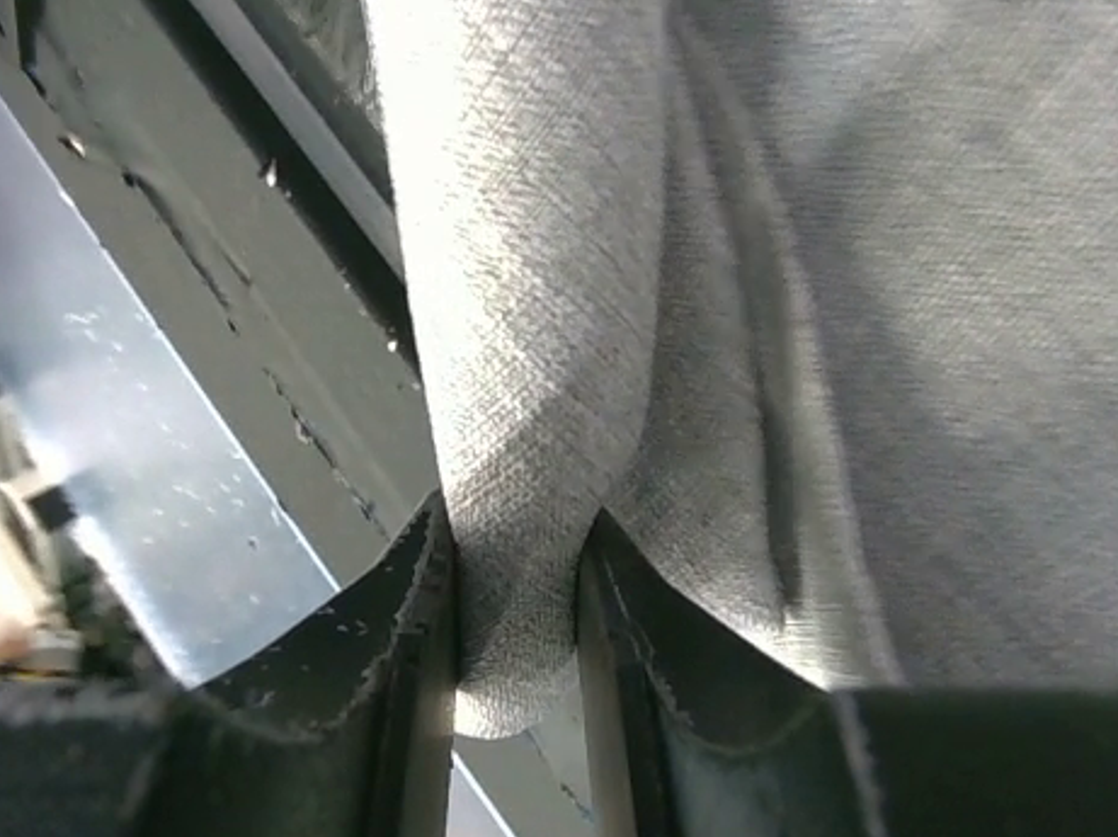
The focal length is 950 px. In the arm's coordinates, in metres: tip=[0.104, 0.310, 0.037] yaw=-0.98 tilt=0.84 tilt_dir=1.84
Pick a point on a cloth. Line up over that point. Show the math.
Cloth: at (842, 139)
Going straight down, the gripper lands at: (637, 438)
Gap right in the image ~ 0.028 m
Gap up in the image ~ 0.062 m
Image right, in the arm's axes = (cos(yaw), sin(yaw)) = (cos(-0.98), sin(-0.98)) = (0.557, -0.830)
Image up, in the arm's axes = (-sin(yaw), cos(yaw)) = (0.830, 0.557)
Move = gap right * image right + gap up * image up = 0.028 * (0.557, -0.830) + 0.062 * (0.830, 0.557) = (0.067, 0.011) m
Goal = tip + move = (0.104, 0.310) + (0.067, 0.011) = (0.171, 0.321) m
Distance to move = sqrt(0.067**2 + 0.011**2) = 0.068 m
Lined up already (within 0.02 m)? 0.068 >= 0.02, so no
